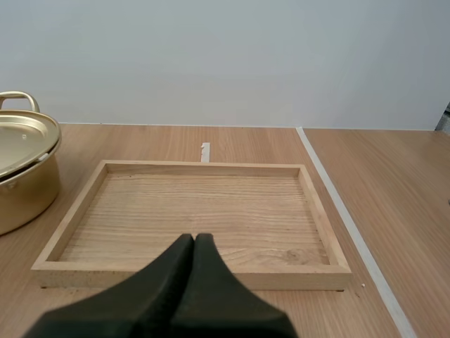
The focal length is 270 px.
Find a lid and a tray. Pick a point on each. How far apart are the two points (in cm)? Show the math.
Lid: pixel (29, 133), depth ≈ 30.3 cm
Tray: pixel (261, 210), depth ≈ 30.3 cm
Offset in the image plane ≈ 27.5 cm
Depth offset = 30.3 - 30.3 = 0.0 cm
Distance = sqrt(offset in the image plane^2 + depth offset^2) = sqrt(27.5^2 + 0.0^2) = 27.5 cm
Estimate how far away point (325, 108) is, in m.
0.471
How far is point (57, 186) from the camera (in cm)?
31.3
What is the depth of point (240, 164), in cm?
34.8
